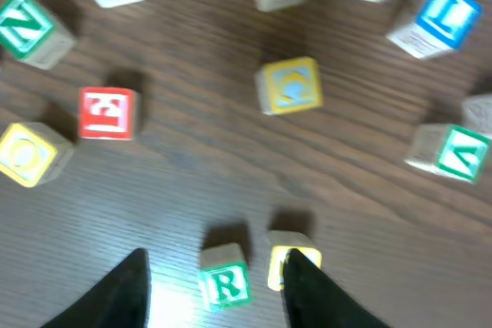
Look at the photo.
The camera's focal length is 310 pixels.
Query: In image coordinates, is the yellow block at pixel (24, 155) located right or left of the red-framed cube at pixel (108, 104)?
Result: left
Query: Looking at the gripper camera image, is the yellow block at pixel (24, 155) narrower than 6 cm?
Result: yes
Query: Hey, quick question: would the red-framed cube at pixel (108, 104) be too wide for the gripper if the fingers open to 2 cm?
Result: yes
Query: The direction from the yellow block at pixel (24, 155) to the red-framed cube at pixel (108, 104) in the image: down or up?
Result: up
